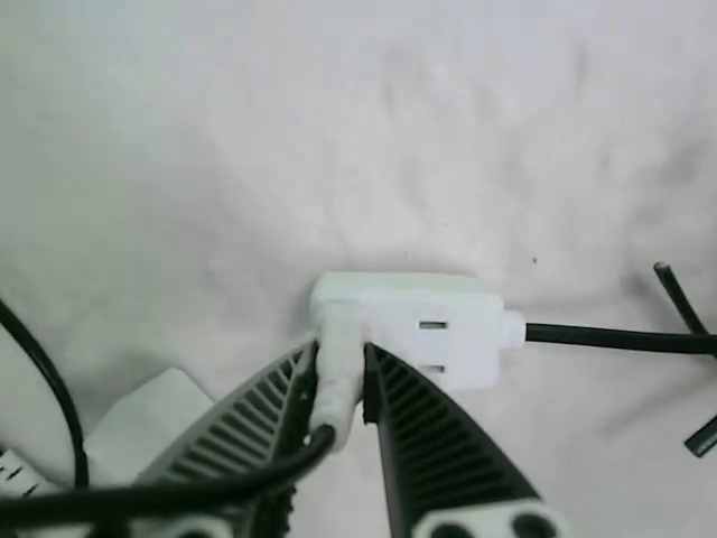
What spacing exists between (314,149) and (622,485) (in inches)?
6.16

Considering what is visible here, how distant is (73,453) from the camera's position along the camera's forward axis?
17.1 cm

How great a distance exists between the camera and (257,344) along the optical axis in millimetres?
157

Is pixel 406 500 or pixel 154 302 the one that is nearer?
pixel 406 500

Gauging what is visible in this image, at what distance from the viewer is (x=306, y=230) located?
0.144 metres

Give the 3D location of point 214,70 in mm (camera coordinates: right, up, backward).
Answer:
(-37, 51, -129)

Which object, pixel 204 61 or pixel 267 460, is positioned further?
pixel 204 61

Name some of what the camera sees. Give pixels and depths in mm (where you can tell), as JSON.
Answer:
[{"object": "table", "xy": [335, 135], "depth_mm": 134}, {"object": "small white plug", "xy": [340, 332]}, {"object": "outlet socket", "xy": [433, 327], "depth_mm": 144}]

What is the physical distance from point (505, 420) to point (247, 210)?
108mm

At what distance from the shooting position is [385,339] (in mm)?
142

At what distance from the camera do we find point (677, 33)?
0.126 meters

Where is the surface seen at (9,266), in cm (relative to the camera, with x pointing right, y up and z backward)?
(-10.1, 0.1, -14.7)

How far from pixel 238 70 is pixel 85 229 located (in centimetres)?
6.3

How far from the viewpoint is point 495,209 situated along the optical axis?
0.143 m

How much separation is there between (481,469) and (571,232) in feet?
0.273

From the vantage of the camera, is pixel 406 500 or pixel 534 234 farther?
pixel 534 234

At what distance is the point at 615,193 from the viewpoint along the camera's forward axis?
14.1 centimetres

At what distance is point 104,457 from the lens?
0.545 feet
